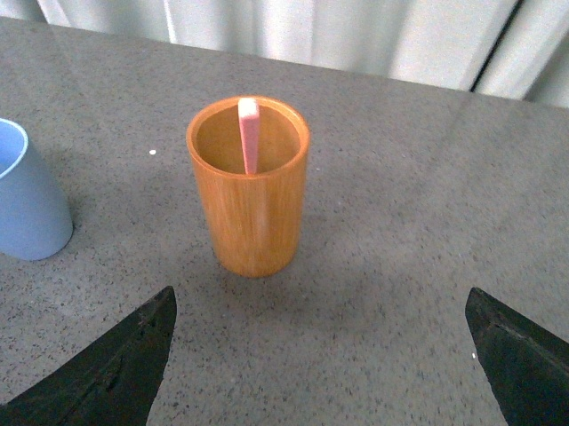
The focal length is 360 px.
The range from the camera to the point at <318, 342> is 10.7in.
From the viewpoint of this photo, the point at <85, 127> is 16.2in away.
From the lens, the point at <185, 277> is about 11.8in away.
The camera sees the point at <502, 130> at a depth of 17.6in.
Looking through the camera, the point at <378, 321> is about 11.2in away.
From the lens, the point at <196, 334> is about 10.7in away.
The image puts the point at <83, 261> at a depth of 12.0in.
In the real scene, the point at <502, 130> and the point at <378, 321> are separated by 12.7in, point to point.
